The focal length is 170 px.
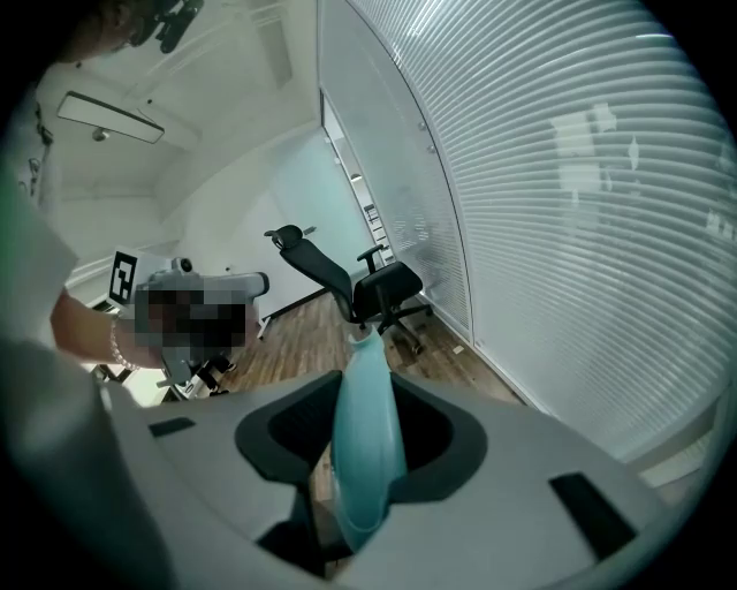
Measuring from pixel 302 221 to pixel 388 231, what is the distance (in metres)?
1.423

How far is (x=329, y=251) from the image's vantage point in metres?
2.550

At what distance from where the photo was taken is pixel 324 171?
2123 millimetres

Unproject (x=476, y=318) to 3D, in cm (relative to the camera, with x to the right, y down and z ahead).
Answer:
(58.3, 15.3, 84.4)

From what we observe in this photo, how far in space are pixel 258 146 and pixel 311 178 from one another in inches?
37.73

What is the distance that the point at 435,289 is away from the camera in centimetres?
123.5

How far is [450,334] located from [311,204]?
236.3 centimetres

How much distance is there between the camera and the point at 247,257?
91.41 inches

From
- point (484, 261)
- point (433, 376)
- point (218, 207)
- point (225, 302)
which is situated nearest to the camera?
point (225, 302)

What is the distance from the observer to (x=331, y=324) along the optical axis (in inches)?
76.63

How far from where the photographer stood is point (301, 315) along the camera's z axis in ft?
8.091

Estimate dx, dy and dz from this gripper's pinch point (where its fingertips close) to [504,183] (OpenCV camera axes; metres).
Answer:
(0.405, -0.364, 0.273)

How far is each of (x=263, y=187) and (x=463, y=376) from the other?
3065 mm

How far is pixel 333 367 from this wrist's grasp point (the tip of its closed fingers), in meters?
1.393

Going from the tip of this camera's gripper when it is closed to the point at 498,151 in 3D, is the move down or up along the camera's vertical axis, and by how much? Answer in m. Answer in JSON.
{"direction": "up", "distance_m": 0.443}

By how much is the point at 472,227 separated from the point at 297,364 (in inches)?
67.72

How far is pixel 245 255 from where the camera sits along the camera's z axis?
2306 millimetres

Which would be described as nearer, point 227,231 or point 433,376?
point 433,376

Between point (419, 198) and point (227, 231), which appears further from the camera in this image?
point (227, 231)

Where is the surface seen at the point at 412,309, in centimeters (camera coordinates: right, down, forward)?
(36.2, 15.5, 138.5)

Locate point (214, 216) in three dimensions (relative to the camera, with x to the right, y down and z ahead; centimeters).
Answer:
(-233.0, -112.8, 198.7)

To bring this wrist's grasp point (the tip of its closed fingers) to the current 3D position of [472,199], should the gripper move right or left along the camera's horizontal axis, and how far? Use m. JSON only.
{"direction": "right", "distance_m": 0.388}

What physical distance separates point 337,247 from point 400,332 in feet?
5.543

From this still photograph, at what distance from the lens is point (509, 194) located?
1.257ft

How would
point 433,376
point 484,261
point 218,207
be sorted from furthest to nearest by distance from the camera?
point 218,207, point 433,376, point 484,261

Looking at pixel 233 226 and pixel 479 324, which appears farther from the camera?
pixel 233 226

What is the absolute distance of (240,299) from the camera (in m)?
0.150
